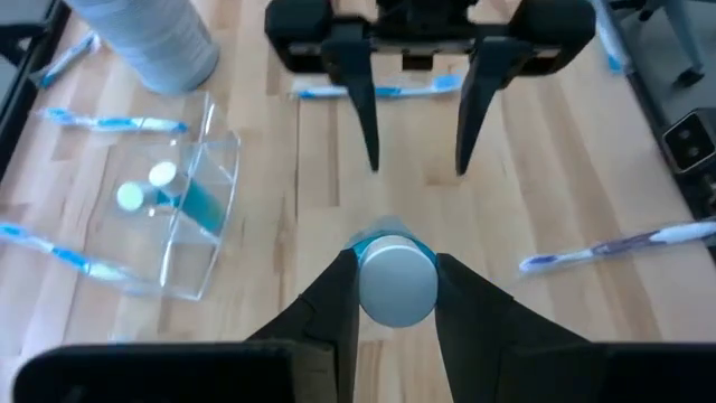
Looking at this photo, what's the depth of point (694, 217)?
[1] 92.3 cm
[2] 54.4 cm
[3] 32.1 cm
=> 3
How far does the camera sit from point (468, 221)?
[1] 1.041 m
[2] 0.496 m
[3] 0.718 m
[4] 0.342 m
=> 4
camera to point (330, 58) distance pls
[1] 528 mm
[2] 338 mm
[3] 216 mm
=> 3
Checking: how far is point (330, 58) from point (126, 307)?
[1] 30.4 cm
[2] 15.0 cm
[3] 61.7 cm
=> 1
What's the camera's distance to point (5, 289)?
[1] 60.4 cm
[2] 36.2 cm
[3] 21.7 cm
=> 2
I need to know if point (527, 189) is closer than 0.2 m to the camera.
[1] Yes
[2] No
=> 2
